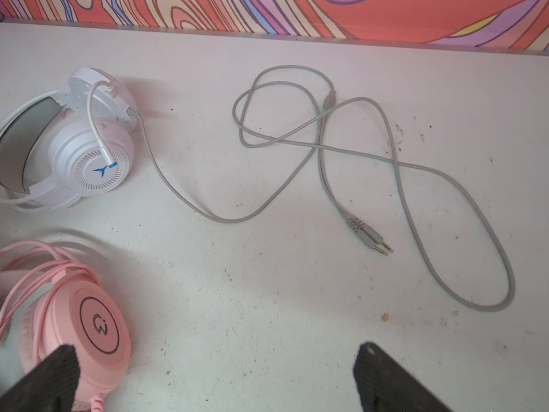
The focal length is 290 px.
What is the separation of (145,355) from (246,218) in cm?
17.4

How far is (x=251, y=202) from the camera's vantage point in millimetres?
360

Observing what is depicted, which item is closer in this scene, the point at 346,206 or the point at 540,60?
the point at 346,206

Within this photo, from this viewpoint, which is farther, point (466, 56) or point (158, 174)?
point (466, 56)

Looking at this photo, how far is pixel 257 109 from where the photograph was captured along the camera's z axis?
425mm

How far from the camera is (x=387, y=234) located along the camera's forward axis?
35.1 cm

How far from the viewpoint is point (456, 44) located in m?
0.516

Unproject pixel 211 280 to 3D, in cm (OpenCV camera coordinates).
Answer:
(-7.2, 7.7, 31.7)

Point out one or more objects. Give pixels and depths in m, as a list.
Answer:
- pink headphones (88, 325): 0.225 m
- white headphones (70, 151): 0.274 m

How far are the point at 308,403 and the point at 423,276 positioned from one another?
0.540 feet

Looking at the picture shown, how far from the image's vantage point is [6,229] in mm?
326

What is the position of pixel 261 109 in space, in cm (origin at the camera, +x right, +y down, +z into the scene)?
(-2.2, -13.3, 42.5)

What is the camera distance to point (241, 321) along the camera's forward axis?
0.302m

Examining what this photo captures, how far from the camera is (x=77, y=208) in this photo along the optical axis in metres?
0.344

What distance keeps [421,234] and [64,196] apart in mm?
413

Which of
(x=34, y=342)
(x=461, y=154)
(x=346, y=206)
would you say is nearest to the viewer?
(x=34, y=342)

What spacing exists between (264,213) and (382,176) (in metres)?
0.149

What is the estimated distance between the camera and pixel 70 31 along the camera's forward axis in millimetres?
505
